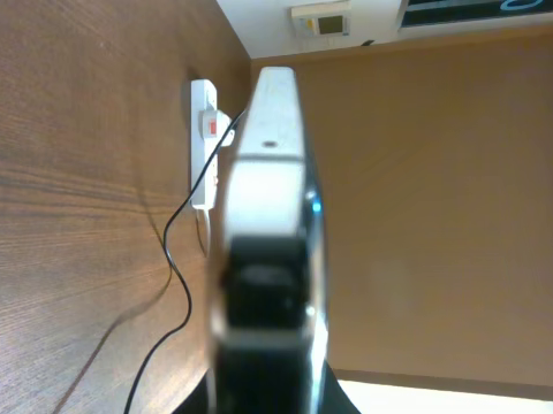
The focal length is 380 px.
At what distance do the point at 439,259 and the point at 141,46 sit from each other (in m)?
0.758

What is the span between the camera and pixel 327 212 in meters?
0.927

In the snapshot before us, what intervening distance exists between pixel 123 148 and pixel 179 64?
8.21 inches

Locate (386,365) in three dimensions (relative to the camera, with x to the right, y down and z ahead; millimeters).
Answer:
(264, 380, 892)

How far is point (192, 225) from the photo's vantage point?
0.589 meters

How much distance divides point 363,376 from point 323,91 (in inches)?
27.82

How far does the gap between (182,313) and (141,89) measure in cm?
31.3

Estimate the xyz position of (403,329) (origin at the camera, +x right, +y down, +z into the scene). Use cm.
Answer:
(30.3, 29.2, 88.6)

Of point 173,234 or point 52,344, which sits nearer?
point 52,344

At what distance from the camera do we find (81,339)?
33.6 centimetres

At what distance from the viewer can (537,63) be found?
84.0 centimetres

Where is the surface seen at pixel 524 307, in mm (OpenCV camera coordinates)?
(559, 227, 832)

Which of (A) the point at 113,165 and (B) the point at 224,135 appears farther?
(B) the point at 224,135

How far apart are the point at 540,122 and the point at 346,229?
1.640ft

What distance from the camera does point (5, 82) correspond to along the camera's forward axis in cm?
26.7

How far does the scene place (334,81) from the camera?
934 mm

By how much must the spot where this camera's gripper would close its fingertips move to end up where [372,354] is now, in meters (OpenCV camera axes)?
(0.233, 0.324, 0.804)

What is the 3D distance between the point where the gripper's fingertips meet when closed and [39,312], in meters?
0.273

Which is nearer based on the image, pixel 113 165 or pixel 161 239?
pixel 113 165

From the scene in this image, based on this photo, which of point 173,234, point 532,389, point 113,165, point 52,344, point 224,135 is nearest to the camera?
point 52,344

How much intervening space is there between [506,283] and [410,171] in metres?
0.332

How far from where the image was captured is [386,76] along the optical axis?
90.7 centimetres

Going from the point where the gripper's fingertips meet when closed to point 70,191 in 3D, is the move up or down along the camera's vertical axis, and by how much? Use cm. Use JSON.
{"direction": "up", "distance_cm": 4.8}

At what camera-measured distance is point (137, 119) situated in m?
0.439

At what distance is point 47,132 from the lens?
0.303m

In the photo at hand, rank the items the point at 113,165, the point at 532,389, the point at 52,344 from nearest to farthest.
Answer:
the point at 52,344 → the point at 113,165 → the point at 532,389

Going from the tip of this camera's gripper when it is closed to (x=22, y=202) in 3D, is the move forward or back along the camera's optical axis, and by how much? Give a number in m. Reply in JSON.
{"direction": "forward", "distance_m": 0.182}
